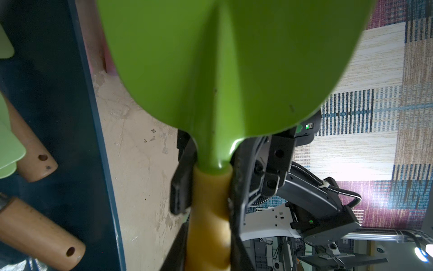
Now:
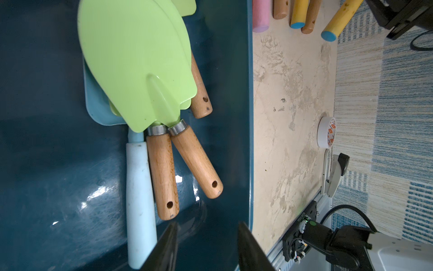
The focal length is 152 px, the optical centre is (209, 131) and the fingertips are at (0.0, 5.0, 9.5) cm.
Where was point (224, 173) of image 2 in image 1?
[86, 230]
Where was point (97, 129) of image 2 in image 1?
out of view
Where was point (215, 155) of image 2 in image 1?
[70, 214]
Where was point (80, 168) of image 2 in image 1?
out of view
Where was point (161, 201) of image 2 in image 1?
out of view
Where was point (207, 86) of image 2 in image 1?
[45, 140]
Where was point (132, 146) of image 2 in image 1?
out of view
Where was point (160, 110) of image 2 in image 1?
out of view
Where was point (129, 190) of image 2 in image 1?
out of view
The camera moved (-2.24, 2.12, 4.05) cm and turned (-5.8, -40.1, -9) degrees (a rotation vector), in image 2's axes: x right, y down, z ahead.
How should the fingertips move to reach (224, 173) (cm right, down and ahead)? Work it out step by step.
In image 1: (86, 230)
Lens distortion: small
Without the rotation = (86, 230) rotated by (5.8, 40.1, 9) degrees = (205, 182)
Shift in x = 205 - 224 = -19 px
Pixels from centre = 205 - 209 = -4 px
Depth = (focal length · move right - pixels from centre · move ahead) / shift = (152 · (-2.24) - (-4) · 4.05) / (-19) = (-340.48 - (-16.2)) / (-19) = -324.28 / (-19) = 17.1 cm
Right of the camera ≈ 1.7 cm
Down from the camera ≈ 4.5 cm
Offset = (right, down, depth) - fingertips = (1.7, 4.5, 17.1) - (0.0, 5.0, 9.5) = (1.7, -0.5, 7.6) cm
Between the fingers? no
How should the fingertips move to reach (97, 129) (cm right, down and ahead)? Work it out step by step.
In image 1: out of view, so can't triangulate
Depth by eye ≈ 12.8 cm
Right of the camera = (x - centre x) · depth / focal length = (97 - 209) · 12.8 / 152 = -9.4 cm
Down from the camera = (y - centre y) · depth / focal length = (129 - 131) · 12.8 / 152 = -0.2 cm
Offset = (right, down, depth) - fingertips = (-9.4, -0.2, 12.8) - (0.0, 5.0, 9.5) = (-9.4, -5.2, 3.3) cm
Between the fingers? no
